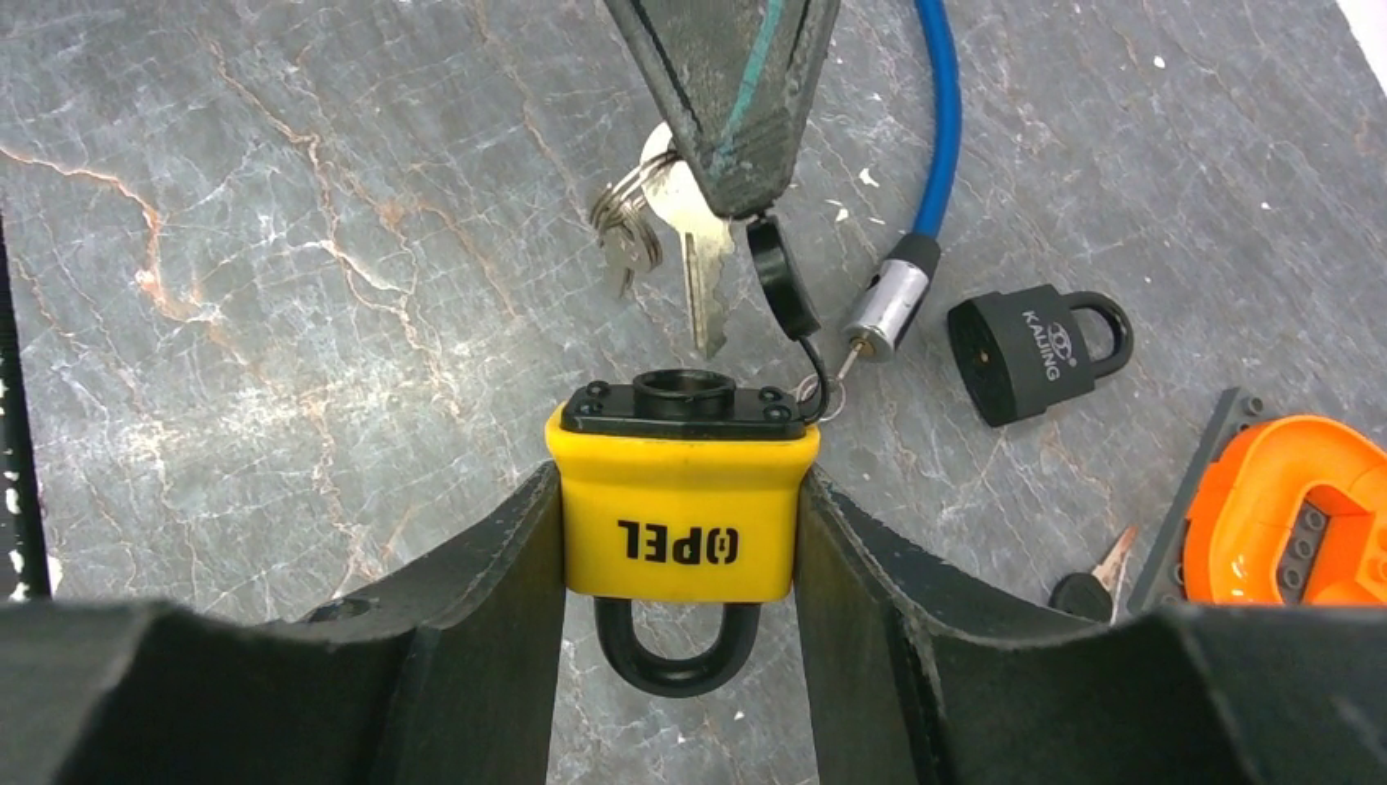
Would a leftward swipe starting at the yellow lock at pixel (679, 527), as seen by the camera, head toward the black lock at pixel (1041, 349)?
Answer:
no
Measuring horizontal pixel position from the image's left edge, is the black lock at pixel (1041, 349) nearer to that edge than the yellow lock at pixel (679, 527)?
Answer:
no
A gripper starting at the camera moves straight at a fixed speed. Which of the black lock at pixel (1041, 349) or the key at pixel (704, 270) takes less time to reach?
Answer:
the key
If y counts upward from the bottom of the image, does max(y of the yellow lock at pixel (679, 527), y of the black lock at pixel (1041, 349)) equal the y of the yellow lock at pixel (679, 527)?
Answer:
no
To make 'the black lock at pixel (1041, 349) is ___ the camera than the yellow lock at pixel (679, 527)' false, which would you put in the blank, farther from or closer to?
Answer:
closer to
